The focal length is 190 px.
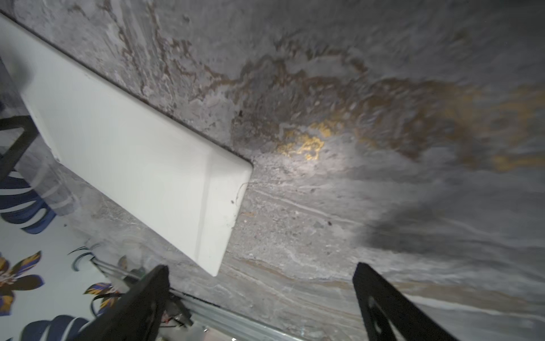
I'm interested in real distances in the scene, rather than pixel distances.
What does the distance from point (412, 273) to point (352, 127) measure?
84 millimetres

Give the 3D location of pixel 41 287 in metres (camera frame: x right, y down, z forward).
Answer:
(-0.542, 0.268, 0.458)

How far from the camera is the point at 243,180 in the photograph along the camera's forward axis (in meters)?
0.12

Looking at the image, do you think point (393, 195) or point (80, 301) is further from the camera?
point (80, 301)

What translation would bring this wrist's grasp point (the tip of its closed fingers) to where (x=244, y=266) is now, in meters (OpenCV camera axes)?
(-0.020, 0.033, 0.079)

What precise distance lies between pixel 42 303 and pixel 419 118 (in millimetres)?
777

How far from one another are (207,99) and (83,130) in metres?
0.16

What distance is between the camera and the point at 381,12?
0.06 meters

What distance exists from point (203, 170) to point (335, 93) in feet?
0.32

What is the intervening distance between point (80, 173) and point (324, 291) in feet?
0.98

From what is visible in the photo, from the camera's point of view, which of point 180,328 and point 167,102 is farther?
point 180,328

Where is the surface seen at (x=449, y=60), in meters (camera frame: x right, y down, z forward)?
(0.059, -0.032, 0.062)

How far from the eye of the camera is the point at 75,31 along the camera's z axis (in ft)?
0.42

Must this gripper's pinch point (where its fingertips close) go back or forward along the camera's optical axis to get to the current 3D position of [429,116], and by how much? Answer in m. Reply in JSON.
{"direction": "back", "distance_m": 0.025}

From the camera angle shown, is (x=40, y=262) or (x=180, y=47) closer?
(x=180, y=47)

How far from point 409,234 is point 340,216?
0.105 feet

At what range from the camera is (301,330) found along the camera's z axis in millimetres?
187

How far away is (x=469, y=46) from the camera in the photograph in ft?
0.19

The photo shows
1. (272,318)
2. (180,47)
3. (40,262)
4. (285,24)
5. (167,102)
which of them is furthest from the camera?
(40,262)

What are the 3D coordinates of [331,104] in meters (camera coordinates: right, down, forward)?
(0.028, -0.026, 0.082)

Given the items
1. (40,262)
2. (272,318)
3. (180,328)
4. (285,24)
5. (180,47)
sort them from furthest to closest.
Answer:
(40,262) > (180,328) > (272,318) > (180,47) > (285,24)

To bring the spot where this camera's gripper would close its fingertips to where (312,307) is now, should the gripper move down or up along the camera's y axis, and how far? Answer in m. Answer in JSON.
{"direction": "down", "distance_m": 0.057}

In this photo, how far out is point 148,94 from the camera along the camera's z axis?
127mm

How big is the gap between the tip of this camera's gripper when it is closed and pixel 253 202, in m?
0.05

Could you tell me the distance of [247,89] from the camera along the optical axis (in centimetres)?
9.5

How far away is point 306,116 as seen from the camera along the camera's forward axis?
3.50 inches

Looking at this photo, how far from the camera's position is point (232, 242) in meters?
0.17
